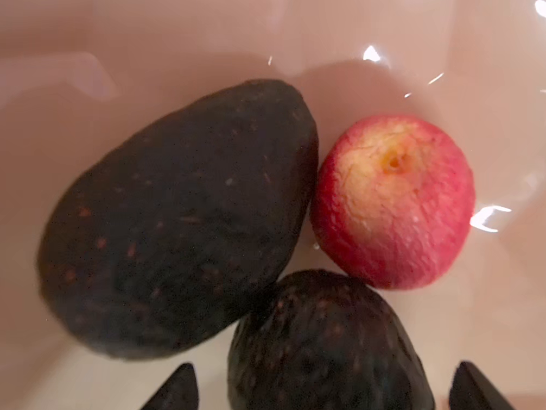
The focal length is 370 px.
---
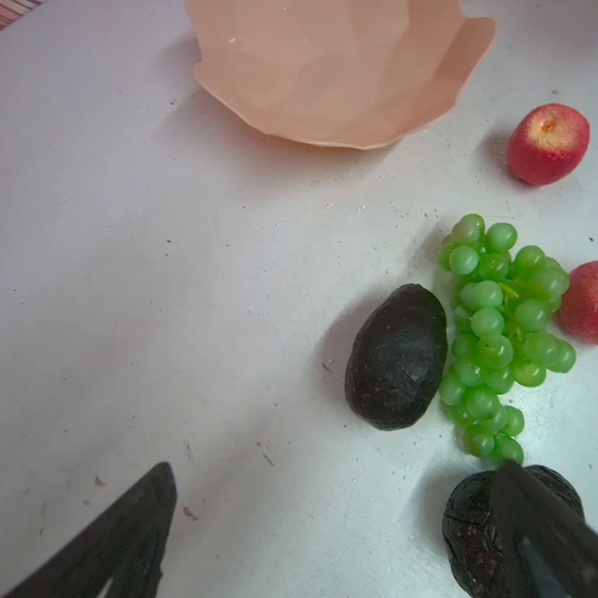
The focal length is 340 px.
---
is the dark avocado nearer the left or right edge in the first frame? Left
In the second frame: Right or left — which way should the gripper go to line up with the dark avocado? Right
